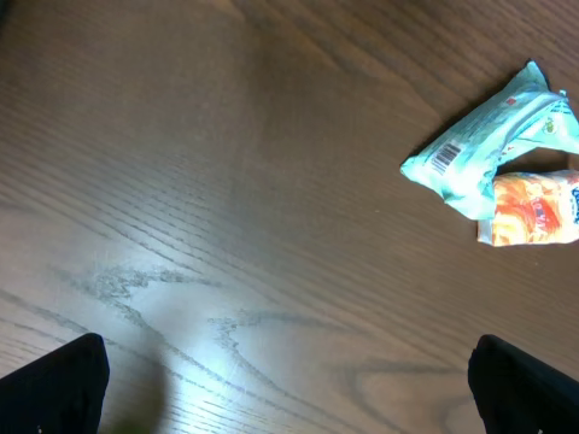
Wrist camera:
the green packet near (497, 136) to the orange packet near (534, 207) straight line:
67 millimeters
deeper of the surface at (460, 403) and the orange packet near (534, 207):
The surface at (460, 403)
estimated depth of the green packet near (497, 136):
267 millimeters
